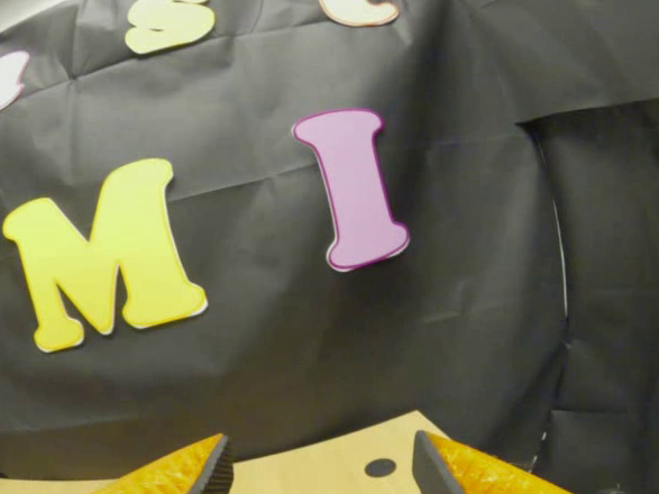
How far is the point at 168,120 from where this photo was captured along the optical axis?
61.7 centimetres

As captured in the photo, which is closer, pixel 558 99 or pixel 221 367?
pixel 221 367

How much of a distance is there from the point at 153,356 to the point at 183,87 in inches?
23.96

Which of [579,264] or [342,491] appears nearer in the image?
[342,491]

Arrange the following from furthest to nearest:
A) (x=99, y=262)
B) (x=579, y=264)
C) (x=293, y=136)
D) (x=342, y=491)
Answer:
(x=579, y=264), (x=293, y=136), (x=99, y=262), (x=342, y=491)

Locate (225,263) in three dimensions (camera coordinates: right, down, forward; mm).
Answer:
(-182, 30, 609)

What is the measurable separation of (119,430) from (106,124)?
2.297ft

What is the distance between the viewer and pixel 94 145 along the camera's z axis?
1.866 ft

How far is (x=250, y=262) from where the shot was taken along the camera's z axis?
0.619m

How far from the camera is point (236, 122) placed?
64.8 centimetres

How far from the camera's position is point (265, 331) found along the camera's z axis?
24.30 inches

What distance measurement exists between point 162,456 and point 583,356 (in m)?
1.056

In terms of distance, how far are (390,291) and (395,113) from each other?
426mm

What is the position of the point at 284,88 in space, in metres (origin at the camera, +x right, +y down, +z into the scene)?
(-0.089, -0.380, 0.682)

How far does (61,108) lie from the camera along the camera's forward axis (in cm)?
55.4

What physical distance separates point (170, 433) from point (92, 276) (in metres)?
0.381

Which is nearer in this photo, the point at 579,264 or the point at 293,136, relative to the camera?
the point at 293,136

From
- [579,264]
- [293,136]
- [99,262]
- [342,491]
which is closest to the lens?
[342,491]

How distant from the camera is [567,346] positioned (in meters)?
0.772

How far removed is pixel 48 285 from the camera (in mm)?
520

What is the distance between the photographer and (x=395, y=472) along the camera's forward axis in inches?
19.82

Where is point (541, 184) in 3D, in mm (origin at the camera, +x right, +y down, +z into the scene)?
(530, -195, 785)

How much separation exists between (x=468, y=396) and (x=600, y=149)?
745mm
